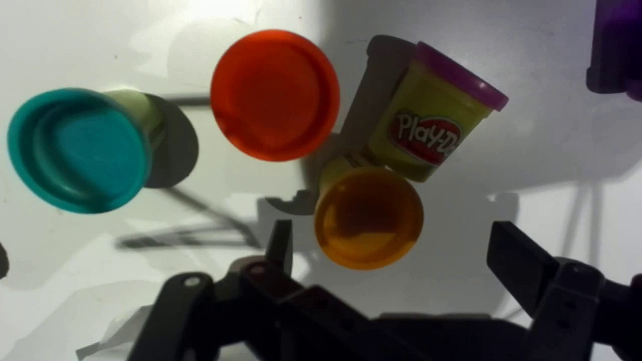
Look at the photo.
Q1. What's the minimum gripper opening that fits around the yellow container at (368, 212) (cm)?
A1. about 5.2 cm

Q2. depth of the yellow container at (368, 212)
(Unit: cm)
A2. about 17.2 cm

